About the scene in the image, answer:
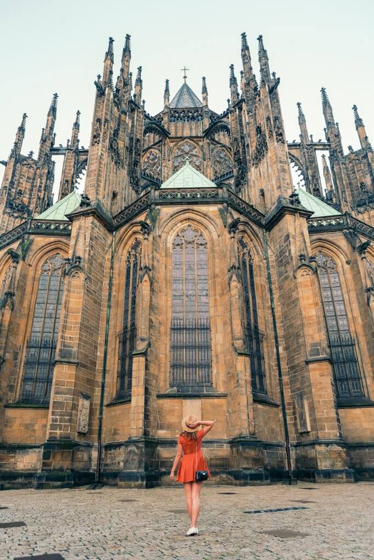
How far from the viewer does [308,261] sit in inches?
651

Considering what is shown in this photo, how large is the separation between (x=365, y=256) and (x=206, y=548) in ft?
60.2

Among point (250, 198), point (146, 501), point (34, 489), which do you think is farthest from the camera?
point (250, 198)

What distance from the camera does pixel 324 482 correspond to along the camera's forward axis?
42.7 ft

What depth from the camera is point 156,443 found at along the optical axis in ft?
43.4

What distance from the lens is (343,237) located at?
803 inches

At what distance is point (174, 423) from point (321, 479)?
5.28m

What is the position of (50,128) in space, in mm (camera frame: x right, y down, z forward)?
(-11583, -12863, 32969)

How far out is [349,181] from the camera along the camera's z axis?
31.1m

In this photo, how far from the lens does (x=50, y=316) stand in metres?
19.1

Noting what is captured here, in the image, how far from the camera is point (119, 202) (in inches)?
824

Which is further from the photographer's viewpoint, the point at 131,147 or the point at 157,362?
the point at 131,147

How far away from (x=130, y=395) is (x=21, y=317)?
738cm

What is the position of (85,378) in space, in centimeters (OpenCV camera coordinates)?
(-396, 385, 1519)

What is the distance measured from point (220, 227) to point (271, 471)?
9917 millimetres

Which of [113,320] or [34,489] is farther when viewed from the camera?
[113,320]

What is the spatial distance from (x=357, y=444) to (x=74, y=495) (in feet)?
38.8

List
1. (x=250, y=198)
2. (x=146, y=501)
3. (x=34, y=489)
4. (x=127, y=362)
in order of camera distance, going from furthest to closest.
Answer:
1. (x=250, y=198)
2. (x=127, y=362)
3. (x=34, y=489)
4. (x=146, y=501)

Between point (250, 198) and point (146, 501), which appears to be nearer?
point (146, 501)

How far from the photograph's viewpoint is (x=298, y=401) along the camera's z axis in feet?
49.2

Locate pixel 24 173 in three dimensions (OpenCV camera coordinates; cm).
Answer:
(-1341, -878, 3200)

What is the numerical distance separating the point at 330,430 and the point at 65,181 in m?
25.5

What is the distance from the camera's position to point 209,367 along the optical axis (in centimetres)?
1491
